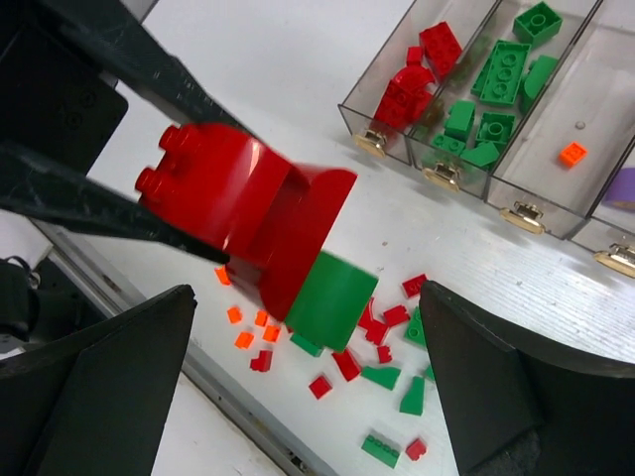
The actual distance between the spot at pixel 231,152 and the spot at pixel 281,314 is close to 6.1 cm.
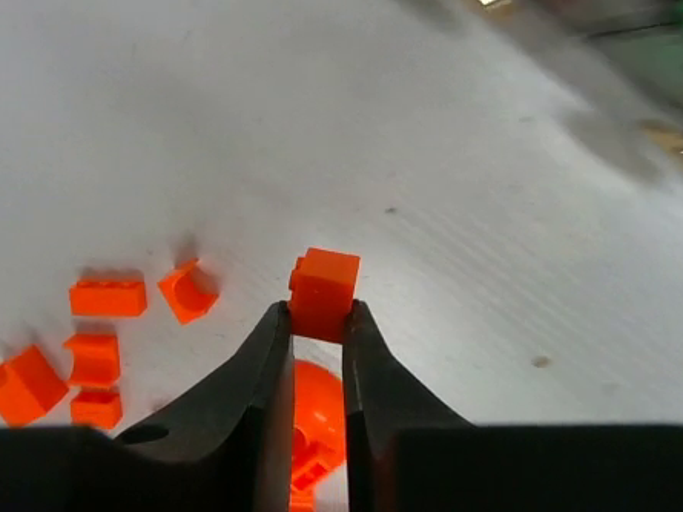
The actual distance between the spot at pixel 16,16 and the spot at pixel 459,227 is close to 15.2 cm.
